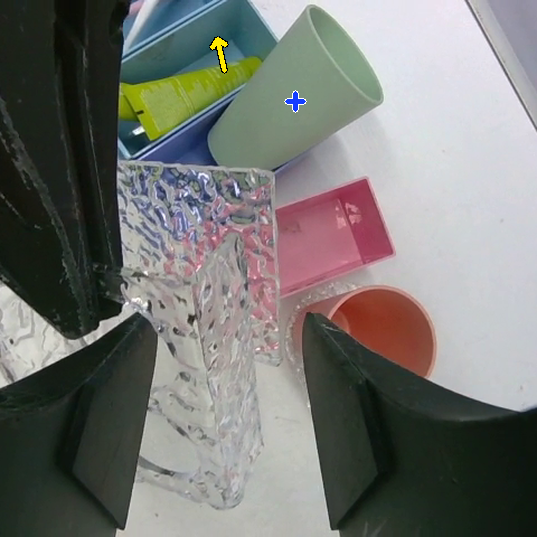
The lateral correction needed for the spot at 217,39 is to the left.
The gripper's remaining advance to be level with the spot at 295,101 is 20.4cm.
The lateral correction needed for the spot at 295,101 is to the right.
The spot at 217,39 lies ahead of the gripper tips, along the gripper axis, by 35.9cm.
